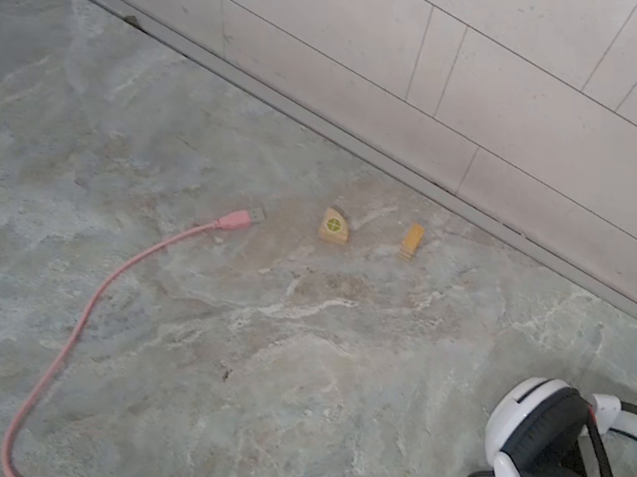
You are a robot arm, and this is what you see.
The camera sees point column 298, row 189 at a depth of 592 millimeters.
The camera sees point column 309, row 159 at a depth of 612 millimeters.
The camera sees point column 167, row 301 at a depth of 526 millimeters.
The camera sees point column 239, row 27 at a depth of 646 millimeters.
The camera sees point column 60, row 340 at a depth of 505 millimeters.
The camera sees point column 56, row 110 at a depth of 614 millimeters.
